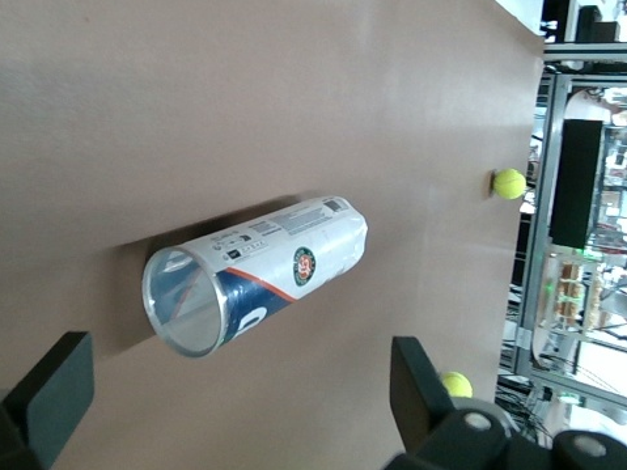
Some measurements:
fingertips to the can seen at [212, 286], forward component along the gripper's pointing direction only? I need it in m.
0.17 metres
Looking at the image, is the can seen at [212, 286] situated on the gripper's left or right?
Left
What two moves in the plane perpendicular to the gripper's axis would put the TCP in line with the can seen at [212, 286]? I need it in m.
Left 0.03 metres and down 0.03 metres
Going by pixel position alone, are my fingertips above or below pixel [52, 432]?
Above
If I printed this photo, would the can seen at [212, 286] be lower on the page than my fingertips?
No
